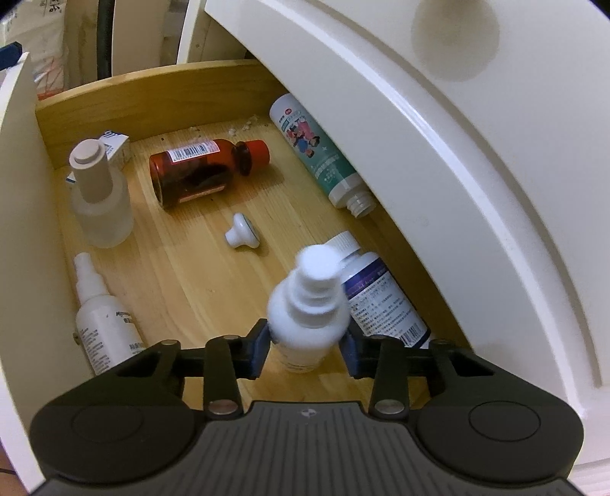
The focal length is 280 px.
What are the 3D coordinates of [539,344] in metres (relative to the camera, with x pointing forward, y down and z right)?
(0.075, 0.031, 0.086)

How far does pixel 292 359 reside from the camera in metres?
0.128

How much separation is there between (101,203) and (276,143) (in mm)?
193

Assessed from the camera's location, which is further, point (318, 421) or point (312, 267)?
point (312, 267)

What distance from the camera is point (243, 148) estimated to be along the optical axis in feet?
0.747

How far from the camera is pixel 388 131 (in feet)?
0.319

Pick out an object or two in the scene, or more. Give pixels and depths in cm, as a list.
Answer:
- red cap (258,154): 23.2 cm
- white spray bottle (305,317): 10.1 cm
- small spray bottle (103,321): 13.0 cm
- small box (114,147): 18.8 cm
- loose white cap (242,231): 20.8 cm
- uncapped teal-labelled bottle (317,153): 25.7 cm

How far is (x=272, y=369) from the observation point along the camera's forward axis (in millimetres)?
187

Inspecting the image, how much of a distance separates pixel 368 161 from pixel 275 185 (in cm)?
16.2

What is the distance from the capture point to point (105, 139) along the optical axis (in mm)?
187

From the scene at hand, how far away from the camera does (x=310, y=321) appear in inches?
4.05

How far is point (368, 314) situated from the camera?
0.601ft

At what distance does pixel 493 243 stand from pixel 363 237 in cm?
18.7

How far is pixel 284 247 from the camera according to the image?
23.3 centimetres

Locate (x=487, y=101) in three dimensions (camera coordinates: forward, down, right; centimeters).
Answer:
(6.4, -4.8, 5.5)

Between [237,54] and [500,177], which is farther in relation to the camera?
[237,54]

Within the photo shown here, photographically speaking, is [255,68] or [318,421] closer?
[318,421]

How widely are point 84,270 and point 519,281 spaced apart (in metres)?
0.231
